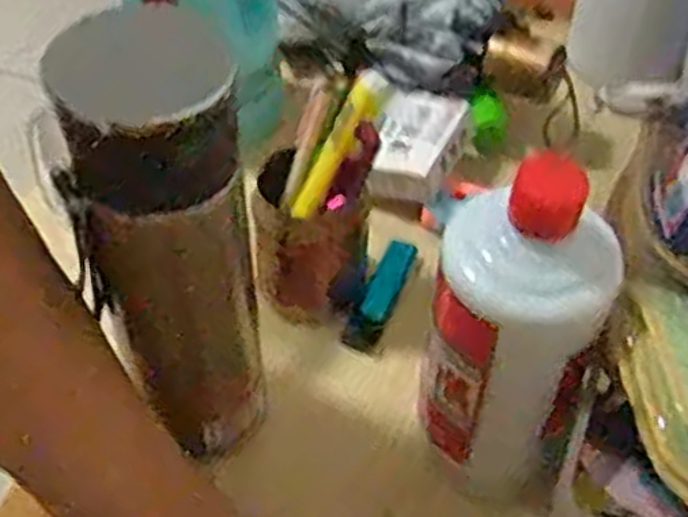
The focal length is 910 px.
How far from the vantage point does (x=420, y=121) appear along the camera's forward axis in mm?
591

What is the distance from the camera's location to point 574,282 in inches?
14.37

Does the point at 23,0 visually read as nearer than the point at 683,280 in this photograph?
No

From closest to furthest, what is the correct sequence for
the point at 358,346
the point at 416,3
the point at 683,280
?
1. the point at 683,280
2. the point at 358,346
3. the point at 416,3

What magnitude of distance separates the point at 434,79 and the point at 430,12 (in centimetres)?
4.5

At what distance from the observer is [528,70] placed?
0.603m

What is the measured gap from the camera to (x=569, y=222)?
14.08 inches

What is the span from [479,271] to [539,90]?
0.276 meters

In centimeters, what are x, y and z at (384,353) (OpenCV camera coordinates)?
(2.3, 5.5, 52.5)

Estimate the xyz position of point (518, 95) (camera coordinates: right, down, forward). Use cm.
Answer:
(11.9, -11.1, 61.7)

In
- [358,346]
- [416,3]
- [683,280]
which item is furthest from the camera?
[416,3]

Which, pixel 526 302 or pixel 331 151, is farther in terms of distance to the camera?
pixel 331 151

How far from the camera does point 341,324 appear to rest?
20.73 inches

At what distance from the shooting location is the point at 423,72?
616 millimetres

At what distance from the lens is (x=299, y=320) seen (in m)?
0.530

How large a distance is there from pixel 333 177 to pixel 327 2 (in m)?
0.231

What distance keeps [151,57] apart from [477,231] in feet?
0.835

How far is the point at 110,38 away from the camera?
53.5 centimetres

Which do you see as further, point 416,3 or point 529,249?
point 416,3

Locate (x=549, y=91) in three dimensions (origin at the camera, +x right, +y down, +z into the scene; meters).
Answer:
(0.139, -0.112, 0.608)

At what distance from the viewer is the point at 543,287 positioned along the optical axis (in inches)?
14.34

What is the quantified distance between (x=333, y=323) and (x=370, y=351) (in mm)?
27

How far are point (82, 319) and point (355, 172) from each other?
153mm
